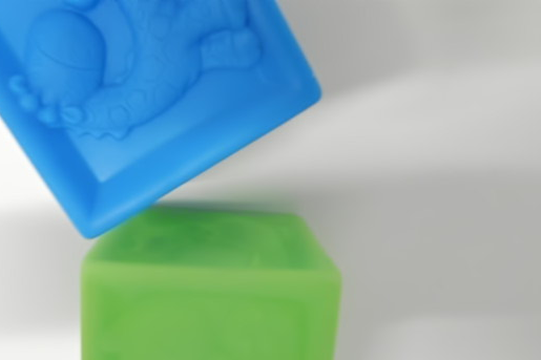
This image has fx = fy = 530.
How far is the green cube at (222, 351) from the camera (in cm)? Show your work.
Actual span: about 5.2 cm
Opposite edges: (82, 346), (332, 356)
Span in pixels = sqrt((332 - 82)^2 + (356 - 346)^2) = 250 px
Depth = focal length * actual span / span in pixels = 530 * 5.2 / 250 = 11.0 cm
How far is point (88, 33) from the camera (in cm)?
9.7
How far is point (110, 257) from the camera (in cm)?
11.0
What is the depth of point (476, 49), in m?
0.143
